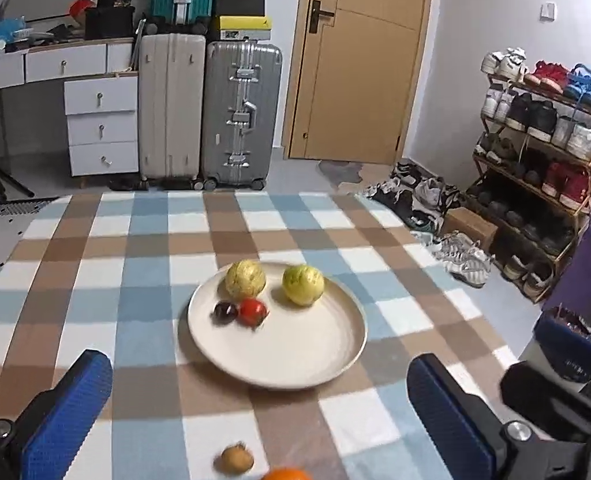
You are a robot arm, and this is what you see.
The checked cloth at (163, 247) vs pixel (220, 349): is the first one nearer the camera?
No.
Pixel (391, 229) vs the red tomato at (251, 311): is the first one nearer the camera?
No.
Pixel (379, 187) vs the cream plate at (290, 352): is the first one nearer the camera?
No.
